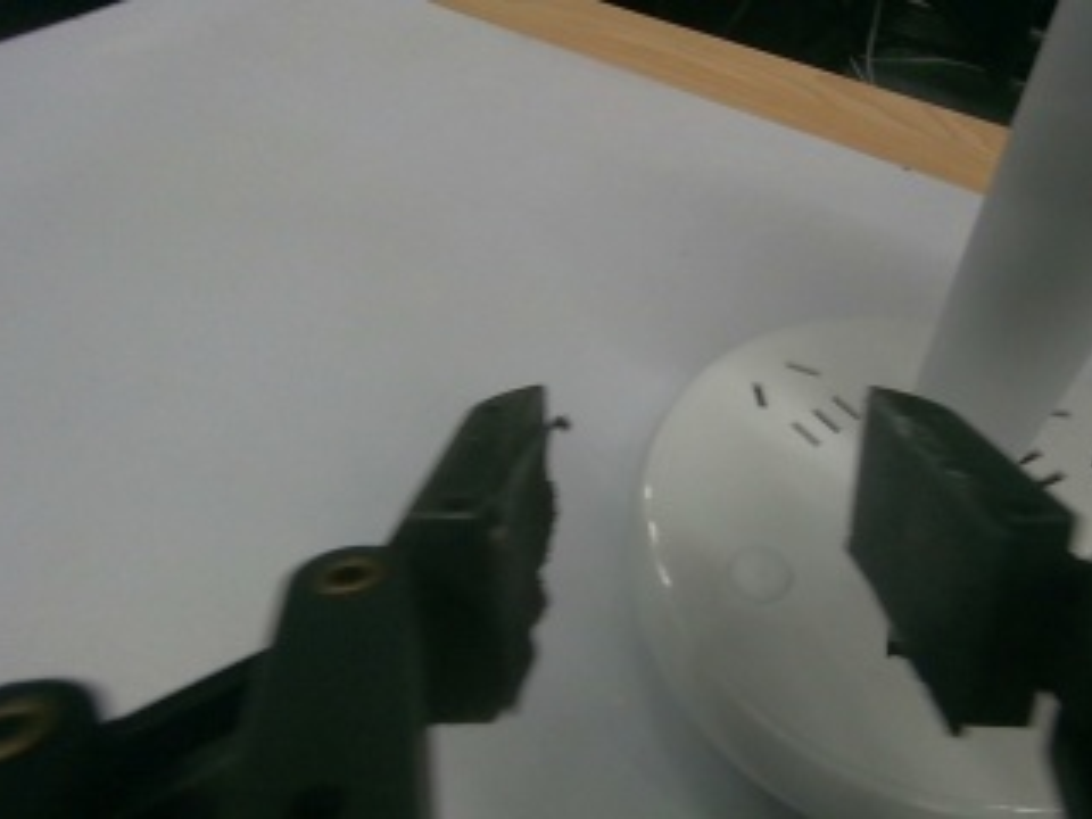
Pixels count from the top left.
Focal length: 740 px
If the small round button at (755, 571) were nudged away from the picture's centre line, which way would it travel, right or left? Right.
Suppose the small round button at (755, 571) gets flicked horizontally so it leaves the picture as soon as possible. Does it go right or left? Right.
